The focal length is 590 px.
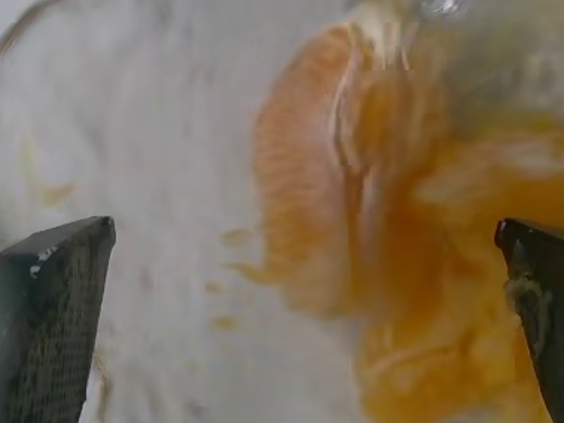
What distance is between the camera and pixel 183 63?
0.530ft

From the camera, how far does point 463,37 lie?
13.6cm

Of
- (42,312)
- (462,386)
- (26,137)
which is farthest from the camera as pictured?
(26,137)

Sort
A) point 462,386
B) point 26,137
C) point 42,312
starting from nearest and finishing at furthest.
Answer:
1. point 42,312
2. point 462,386
3. point 26,137

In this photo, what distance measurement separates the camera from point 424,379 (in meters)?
0.124

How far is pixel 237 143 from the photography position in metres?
0.158

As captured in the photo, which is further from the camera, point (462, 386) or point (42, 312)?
point (462, 386)

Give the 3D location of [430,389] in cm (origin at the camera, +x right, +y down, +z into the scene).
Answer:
(3.1, 3.7, 12.4)

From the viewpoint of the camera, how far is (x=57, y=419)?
7.4 cm

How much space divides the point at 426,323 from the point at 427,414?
0.020m

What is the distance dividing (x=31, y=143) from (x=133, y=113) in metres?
0.035

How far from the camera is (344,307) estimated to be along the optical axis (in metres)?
0.136

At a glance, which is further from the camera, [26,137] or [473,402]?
[26,137]

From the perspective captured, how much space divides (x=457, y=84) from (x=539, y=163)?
25 millimetres

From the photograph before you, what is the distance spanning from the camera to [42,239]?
0.082 metres

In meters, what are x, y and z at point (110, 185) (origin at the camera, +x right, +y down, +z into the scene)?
(-0.049, -0.008, 0.165)

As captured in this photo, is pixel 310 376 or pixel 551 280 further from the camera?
pixel 310 376

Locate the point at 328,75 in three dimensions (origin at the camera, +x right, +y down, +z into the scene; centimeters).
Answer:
(1.1, -3.2, 13.8)

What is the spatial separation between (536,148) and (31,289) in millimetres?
103

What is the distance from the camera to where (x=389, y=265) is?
129 millimetres

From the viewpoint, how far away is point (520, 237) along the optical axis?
10.0 centimetres

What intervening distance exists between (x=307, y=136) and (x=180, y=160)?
42 mm

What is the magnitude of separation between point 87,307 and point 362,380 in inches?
2.74
